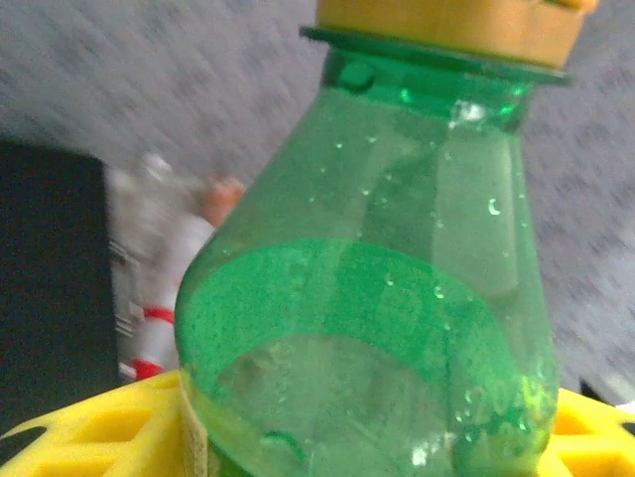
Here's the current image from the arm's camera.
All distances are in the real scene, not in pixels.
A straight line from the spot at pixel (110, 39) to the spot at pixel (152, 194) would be 22.0 cm long.
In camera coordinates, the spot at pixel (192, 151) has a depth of 56.7 cm.
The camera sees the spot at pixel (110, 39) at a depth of 37.0 cm.
